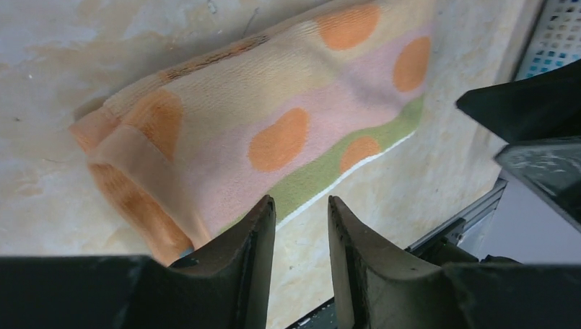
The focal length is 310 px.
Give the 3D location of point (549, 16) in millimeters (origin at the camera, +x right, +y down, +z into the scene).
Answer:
(340, -194, 392)

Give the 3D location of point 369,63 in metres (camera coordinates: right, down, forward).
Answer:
(0.053, -0.067, 0.206)

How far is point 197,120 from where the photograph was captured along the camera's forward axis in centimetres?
14.1

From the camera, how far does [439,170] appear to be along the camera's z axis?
0.413m

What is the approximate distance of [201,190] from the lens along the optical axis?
0.157m

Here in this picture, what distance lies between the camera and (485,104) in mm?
202

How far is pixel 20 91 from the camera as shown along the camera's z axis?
0.391 feet

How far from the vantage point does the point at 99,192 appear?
15.2 cm

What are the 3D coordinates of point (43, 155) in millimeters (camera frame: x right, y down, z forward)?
(-102, -4, 132)

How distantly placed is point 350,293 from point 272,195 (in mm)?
126

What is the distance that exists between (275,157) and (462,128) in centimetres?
32.5

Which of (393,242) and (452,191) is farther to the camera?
(452,191)

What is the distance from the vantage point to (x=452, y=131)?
15.21 inches

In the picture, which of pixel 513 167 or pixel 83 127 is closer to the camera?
pixel 83 127

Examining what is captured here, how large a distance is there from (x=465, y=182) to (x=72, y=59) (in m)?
0.541

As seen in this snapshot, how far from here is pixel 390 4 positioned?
18.8cm

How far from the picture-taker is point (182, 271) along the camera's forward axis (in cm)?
6.3

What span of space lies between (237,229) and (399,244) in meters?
0.376

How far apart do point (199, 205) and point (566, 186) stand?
0.202 metres

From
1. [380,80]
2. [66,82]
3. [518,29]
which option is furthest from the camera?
[518,29]

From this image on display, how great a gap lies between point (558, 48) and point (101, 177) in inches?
20.49

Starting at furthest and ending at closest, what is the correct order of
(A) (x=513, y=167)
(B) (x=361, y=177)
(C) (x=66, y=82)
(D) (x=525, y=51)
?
(D) (x=525, y=51) → (B) (x=361, y=177) → (A) (x=513, y=167) → (C) (x=66, y=82)

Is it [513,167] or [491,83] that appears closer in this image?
[513,167]
